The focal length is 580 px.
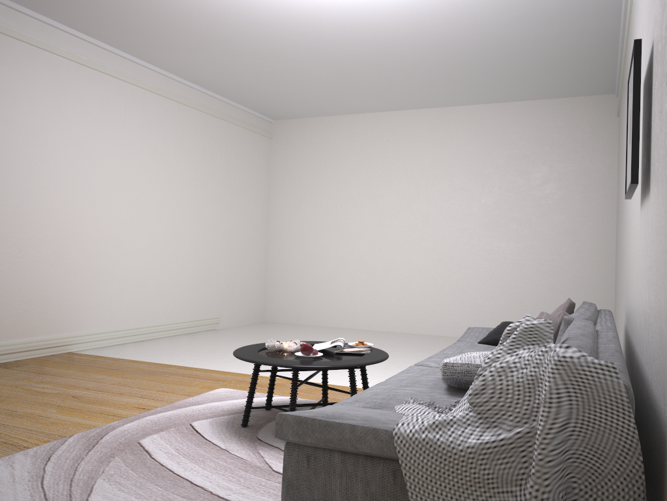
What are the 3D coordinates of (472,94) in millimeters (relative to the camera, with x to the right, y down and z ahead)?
(1510, -2031, 7515)

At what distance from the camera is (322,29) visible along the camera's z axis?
5525 mm

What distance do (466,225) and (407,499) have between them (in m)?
6.46

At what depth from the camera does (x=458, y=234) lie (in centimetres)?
802

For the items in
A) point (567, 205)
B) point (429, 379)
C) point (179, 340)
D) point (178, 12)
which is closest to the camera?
point (429, 379)

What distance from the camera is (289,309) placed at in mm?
9035

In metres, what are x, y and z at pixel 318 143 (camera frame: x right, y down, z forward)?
(-0.59, -1.66, 8.91)

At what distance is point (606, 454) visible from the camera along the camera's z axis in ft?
5.06

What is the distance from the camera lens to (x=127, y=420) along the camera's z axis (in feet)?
11.3

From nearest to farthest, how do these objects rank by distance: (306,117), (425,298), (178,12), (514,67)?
(178,12) < (514,67) < (425,298) < (306,117)

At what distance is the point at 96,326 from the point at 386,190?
430 cm

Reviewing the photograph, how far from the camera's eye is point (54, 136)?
5.59m

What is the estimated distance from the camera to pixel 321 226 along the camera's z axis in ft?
29.0

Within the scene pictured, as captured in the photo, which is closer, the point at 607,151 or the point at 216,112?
the point at 607,151

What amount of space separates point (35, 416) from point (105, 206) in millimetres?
3137

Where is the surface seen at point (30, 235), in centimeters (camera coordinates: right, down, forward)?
(-304, -15, 538)

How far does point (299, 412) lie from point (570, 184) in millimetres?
6446

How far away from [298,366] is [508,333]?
56.3 inches

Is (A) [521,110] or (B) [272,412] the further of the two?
(A) [521,110]

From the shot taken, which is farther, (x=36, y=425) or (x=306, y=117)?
(x=306, y=117)

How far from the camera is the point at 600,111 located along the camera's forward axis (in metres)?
7.35

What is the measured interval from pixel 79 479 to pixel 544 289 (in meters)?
6.25

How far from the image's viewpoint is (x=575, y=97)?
747cm
